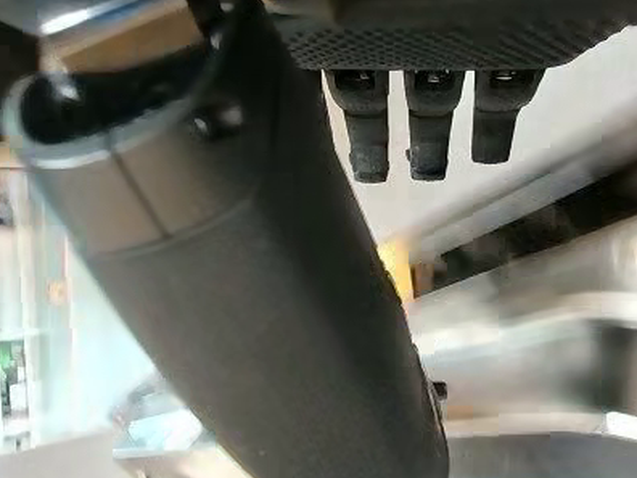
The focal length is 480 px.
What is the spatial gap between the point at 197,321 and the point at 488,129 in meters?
0.106

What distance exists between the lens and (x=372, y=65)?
0.079 metres

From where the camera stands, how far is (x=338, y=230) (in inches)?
2.51

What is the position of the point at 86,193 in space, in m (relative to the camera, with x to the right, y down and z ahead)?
(-0.024, -0.005, 0.055)

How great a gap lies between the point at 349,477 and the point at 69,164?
65 mm

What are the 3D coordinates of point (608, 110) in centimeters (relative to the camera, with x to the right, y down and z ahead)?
(12.0, -5.4, 18.8)

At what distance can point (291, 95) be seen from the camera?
58 millimetres

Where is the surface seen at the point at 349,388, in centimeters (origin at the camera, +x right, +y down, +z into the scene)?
(0.5, 2.2, 7.2)

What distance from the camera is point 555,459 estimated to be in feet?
0.379

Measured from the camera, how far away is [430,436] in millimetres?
89

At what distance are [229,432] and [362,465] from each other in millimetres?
24

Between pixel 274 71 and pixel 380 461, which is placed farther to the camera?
pixel 380 461

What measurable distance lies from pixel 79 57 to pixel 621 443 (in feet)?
0.393

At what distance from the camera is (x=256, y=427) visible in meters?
0.073

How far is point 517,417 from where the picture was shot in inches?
5.23

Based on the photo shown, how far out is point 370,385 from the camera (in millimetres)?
73

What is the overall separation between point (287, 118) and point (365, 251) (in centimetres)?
2.2

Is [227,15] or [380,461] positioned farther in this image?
[380,461]

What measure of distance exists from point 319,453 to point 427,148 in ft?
0.325

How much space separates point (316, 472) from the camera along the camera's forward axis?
8.1 cm
